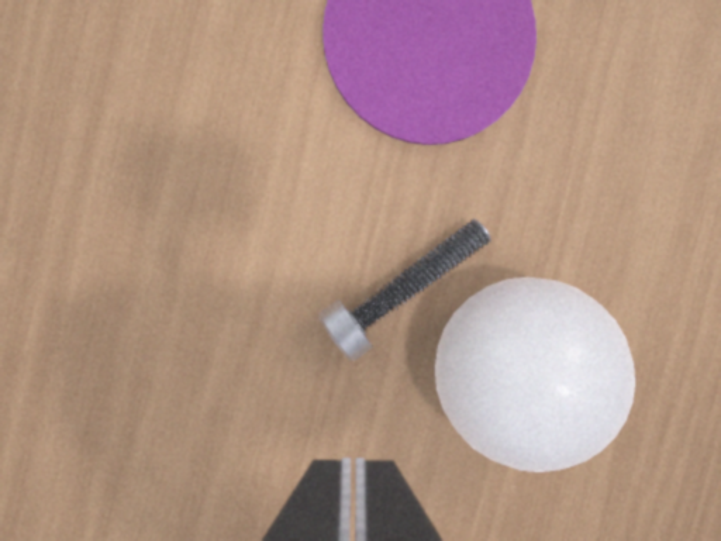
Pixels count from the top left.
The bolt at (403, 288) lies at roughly 21.1 centimetres from the camera.
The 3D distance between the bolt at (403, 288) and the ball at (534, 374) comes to 6.2 centimetres.
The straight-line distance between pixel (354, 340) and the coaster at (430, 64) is 11.2 centimetres.
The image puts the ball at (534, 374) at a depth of 16.6 centimetres.
